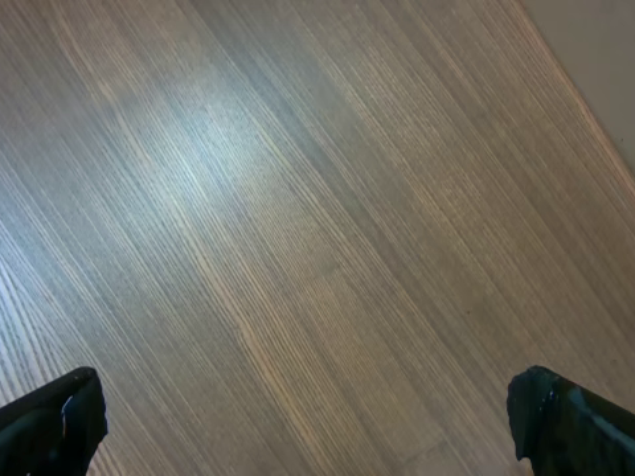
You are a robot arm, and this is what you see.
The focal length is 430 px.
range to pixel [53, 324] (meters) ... 0.322
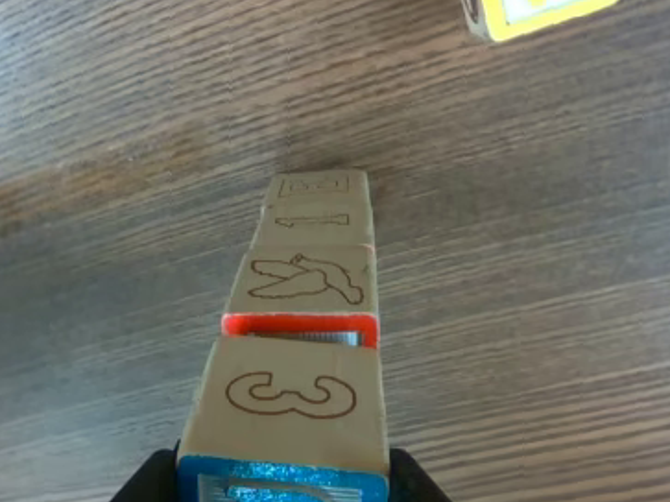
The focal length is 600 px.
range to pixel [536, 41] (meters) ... 0.176
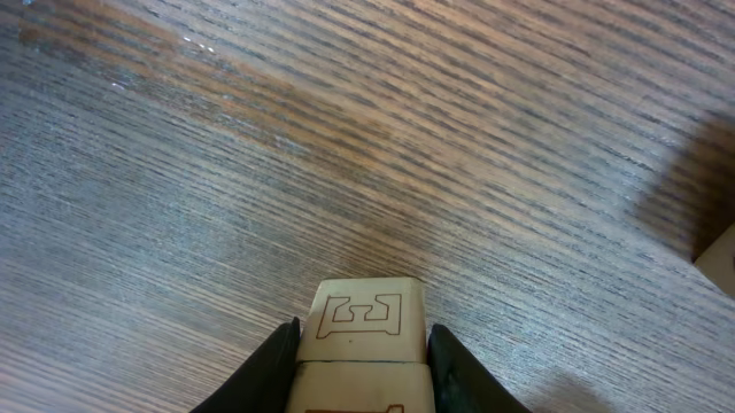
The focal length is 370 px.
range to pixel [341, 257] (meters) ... 0.107
